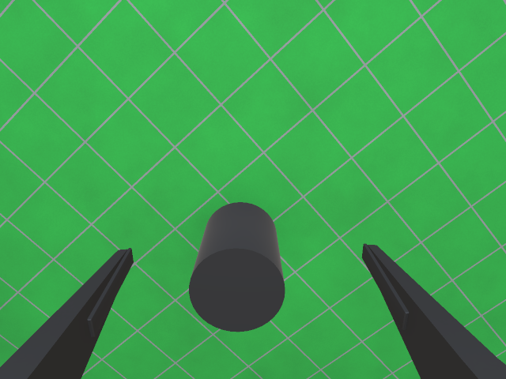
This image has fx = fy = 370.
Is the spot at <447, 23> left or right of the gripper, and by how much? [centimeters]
Right 11.8 cm.
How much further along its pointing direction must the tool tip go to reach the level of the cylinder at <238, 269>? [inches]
1.8 in.
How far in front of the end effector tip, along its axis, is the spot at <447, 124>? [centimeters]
11.5 cm.
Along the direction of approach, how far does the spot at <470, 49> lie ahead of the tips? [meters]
0.117 m.
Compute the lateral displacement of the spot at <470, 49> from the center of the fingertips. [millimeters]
Right 134 mm.
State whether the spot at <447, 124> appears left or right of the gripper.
Right.
